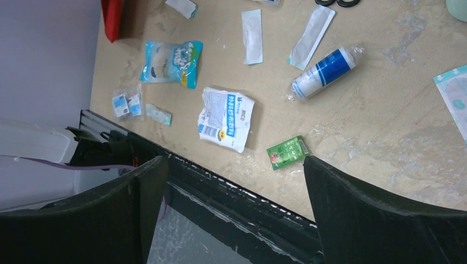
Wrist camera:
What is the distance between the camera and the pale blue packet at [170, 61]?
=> 0.486 m
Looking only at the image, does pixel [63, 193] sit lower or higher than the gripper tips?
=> lower
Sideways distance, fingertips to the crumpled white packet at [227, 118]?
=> 0.017 m left
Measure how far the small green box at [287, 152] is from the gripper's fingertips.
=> 0.213 m
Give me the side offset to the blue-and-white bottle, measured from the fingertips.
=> 0.112 m right
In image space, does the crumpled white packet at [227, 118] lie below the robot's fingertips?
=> no
